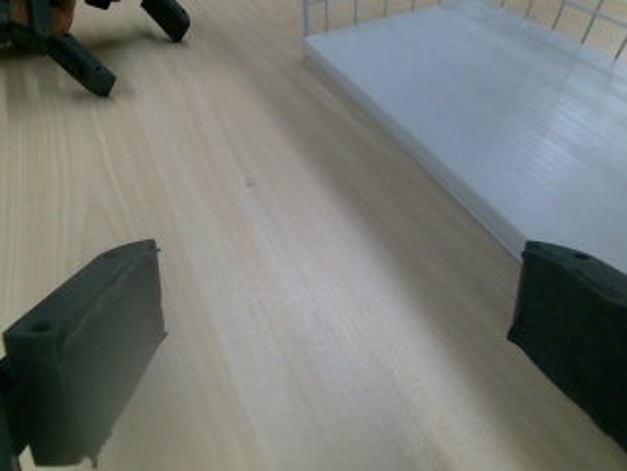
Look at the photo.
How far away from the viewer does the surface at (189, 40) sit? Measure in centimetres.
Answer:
35.3 centimetres.
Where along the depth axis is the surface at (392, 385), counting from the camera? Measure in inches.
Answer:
6.0 inches.
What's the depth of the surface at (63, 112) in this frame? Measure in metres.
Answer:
0.281 metres.
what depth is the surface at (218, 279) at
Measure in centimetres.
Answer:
18.5 centimetres.
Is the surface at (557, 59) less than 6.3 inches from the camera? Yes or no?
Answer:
No.
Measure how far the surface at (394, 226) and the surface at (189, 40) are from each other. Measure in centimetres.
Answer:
26.1 centimetres.
